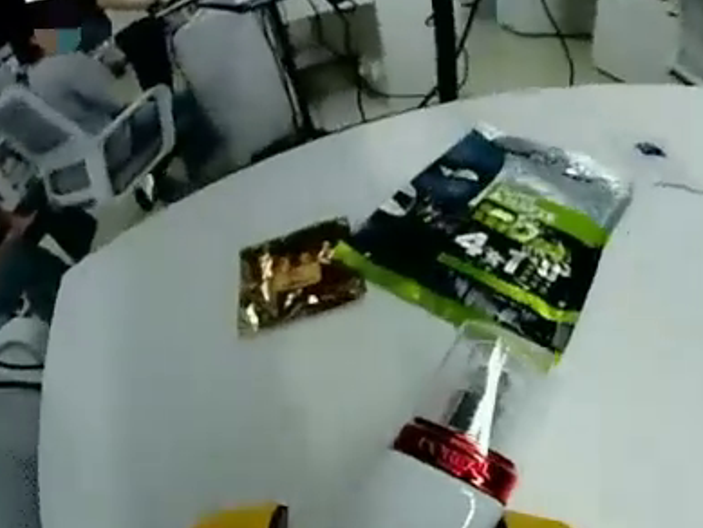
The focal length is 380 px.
camera to the spot at (611, 471) distance pls
Roughly 3.9 in.
In this picture, how far from the camera is the spot at (313, 66)?
Roughly 88.7 in.
I need the actual distance from the spot at (620, 141) to the spot at (611, 471), not the on-screen one.
Roughly 9.5 in.
What's the camera depth reading for the spot at (620, 141)?
Roughly 9.0 in.
